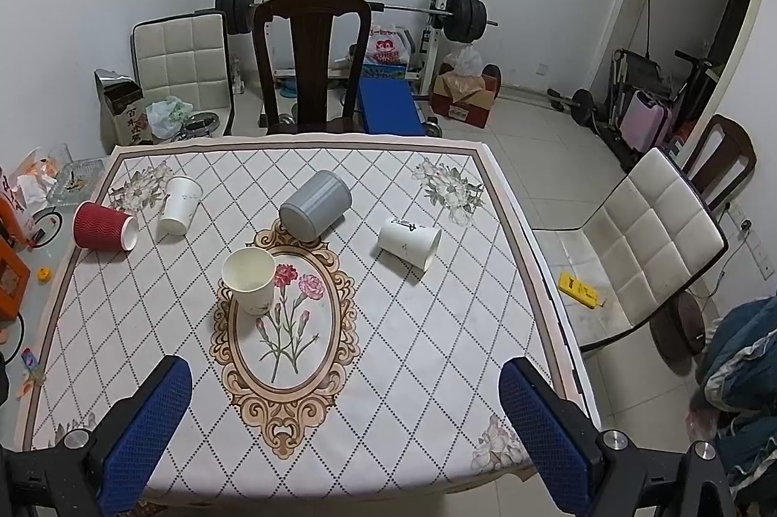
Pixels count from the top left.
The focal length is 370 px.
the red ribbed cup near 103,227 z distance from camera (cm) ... 54.2
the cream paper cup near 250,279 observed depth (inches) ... 19.4
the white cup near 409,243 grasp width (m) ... 0.059
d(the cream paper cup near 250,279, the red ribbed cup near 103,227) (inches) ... 11.9
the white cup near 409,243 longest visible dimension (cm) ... 9.4
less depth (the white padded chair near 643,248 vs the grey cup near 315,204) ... grey cup
